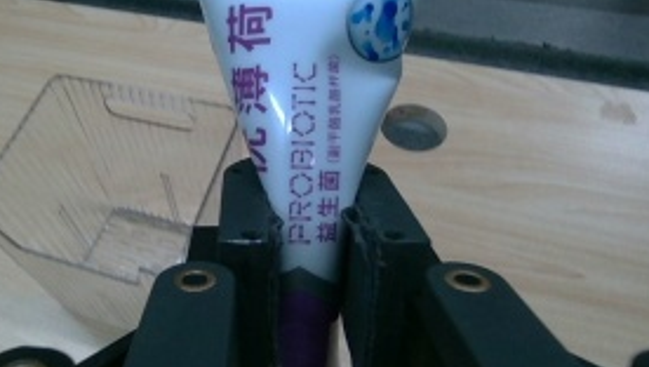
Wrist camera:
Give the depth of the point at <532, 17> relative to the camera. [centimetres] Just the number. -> 145.6
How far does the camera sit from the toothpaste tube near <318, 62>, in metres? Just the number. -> 0.078
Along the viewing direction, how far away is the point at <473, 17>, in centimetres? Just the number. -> 145.0
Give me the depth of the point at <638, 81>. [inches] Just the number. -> 51.8
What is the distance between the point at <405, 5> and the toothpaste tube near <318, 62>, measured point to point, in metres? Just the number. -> 0.016
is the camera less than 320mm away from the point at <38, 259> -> yes
